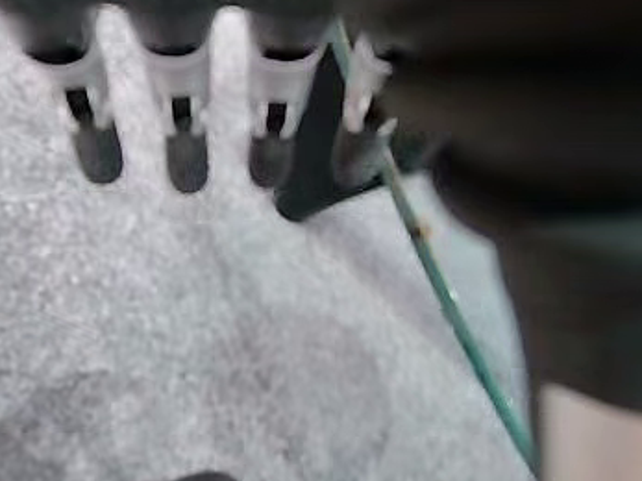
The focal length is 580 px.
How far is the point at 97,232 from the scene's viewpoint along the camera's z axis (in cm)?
64.0

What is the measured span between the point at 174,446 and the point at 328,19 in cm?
57.2

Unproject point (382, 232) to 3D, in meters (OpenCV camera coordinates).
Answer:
(0.077, -0.009, 0.786)

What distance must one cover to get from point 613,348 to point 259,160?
13.0cm

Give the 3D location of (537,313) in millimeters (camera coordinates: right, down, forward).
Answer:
(18, 7, 53)

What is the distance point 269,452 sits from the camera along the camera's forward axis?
24.41 inches

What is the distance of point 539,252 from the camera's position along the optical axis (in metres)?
0.050

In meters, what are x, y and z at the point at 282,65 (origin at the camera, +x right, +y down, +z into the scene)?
(-0.008, -0.033, 0.114)

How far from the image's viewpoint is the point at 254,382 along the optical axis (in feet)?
2.112

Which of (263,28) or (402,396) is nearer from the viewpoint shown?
(263,28)

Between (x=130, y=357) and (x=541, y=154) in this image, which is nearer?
(x=541, y=154)

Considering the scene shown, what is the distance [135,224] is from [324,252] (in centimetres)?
23.7

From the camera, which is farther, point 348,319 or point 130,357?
point 348,319

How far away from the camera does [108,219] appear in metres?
0.650

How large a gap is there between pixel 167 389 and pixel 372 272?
303 millimetres

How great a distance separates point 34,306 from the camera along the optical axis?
0.586 metres

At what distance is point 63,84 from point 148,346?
1.745 ft

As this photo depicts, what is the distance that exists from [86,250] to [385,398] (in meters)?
0.396

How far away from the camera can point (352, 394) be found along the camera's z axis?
0.685 metres

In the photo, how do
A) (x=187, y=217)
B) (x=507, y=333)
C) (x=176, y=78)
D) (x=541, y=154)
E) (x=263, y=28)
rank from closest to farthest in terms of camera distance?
(x=541, y=154) < (x=263, y=28) < (x=176, y=78) < (x=187, y=217) < (x=507, y=333)

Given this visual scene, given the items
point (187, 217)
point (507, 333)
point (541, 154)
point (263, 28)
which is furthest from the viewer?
point (507, 333)

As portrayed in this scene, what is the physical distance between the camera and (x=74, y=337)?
589mm

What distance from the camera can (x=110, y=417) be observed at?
573 millimetres
